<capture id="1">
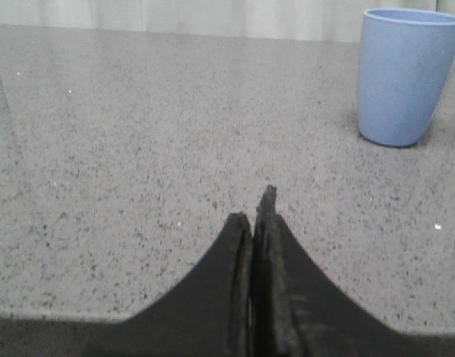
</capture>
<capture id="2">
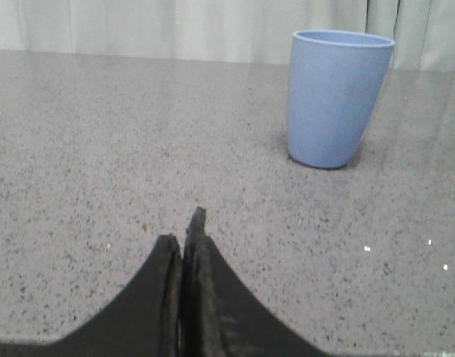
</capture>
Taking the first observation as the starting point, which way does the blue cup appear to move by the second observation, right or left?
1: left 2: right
1: left
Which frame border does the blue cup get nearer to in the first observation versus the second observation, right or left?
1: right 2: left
1: right
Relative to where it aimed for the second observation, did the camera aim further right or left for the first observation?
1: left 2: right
1: left
